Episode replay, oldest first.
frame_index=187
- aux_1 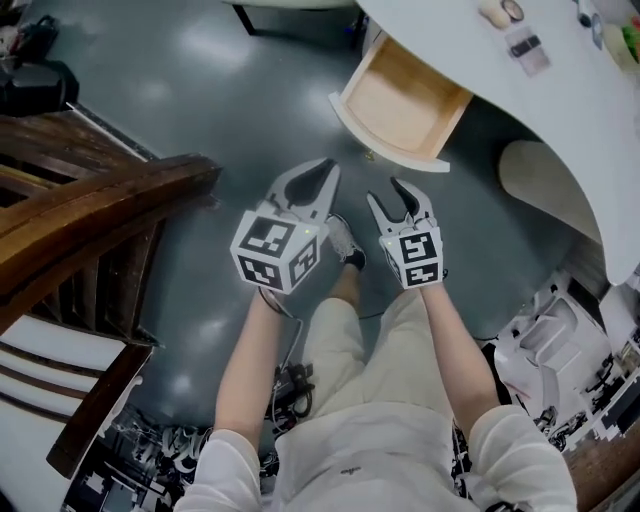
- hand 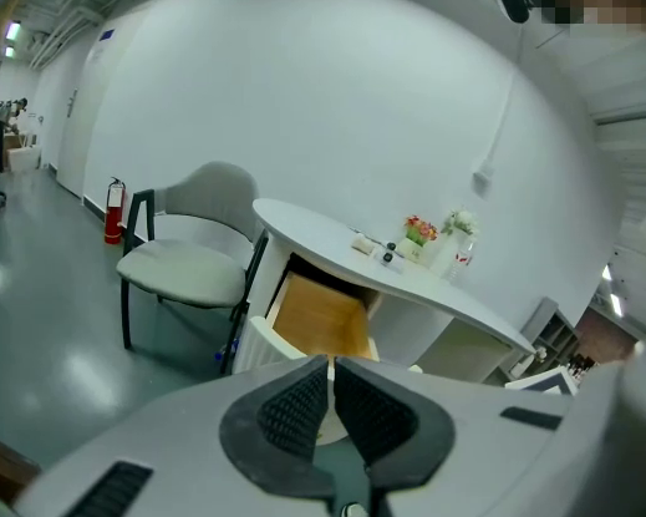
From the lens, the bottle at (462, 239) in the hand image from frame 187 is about 74 centimetres away.
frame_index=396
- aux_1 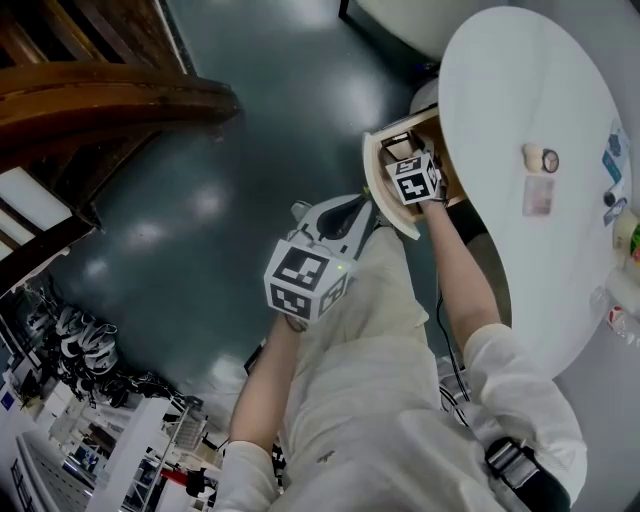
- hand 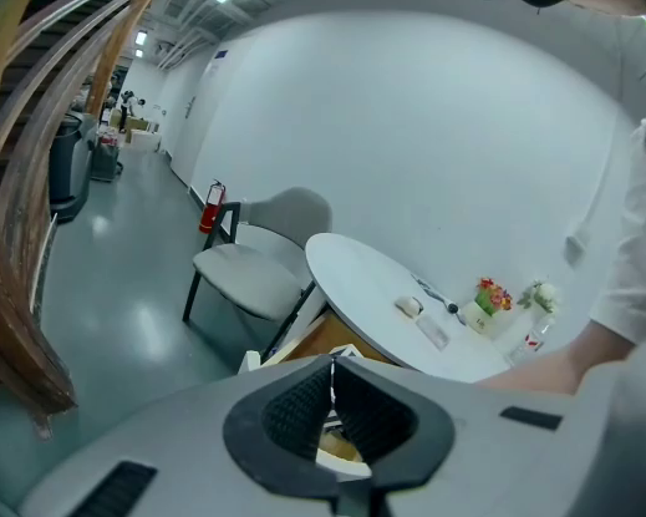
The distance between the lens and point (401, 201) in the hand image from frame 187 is 84 centimetres.
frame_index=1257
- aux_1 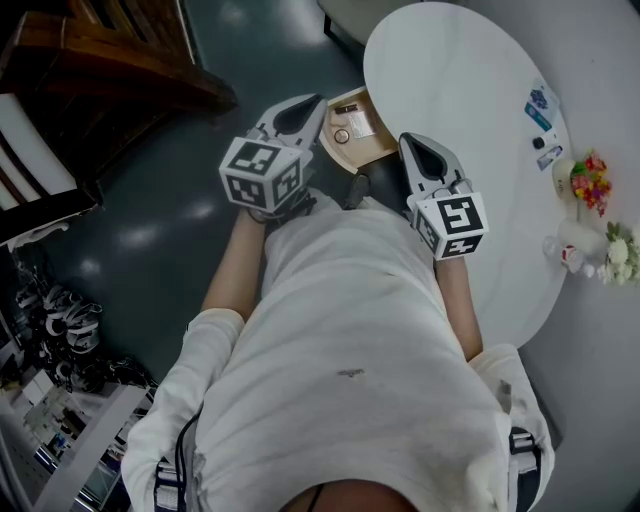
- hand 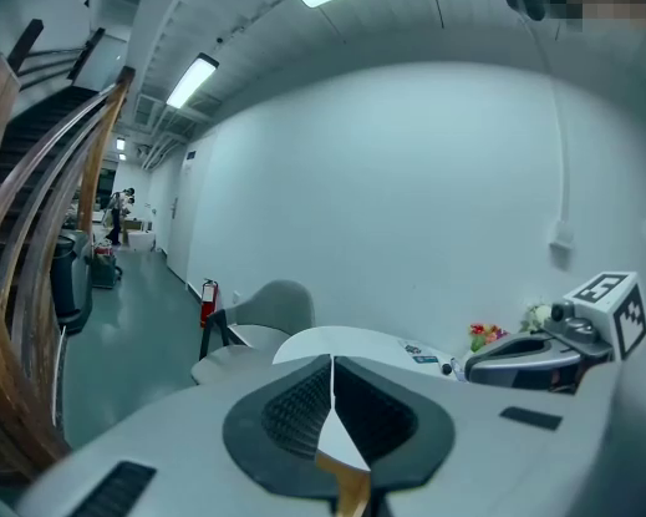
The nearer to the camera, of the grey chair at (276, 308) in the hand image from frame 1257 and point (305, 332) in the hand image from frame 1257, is point (305, 332) in the hand image from frame 1257.
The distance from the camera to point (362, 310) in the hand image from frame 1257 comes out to 85 centimetres.
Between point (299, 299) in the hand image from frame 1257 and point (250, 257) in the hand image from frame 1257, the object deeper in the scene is point (250, 257) in the hand image from frame 1257.
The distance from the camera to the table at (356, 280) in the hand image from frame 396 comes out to 41 centimetres.
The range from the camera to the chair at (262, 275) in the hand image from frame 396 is 78 centimetres.
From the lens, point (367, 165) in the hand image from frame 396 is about 85 centimetres away.
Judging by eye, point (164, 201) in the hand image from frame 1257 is 298 centimetres from the camera.
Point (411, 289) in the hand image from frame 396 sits 56 centimetres from the camera.
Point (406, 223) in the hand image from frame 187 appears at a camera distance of 82 centimetres.
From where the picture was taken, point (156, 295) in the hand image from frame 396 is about 85 centimetres away.
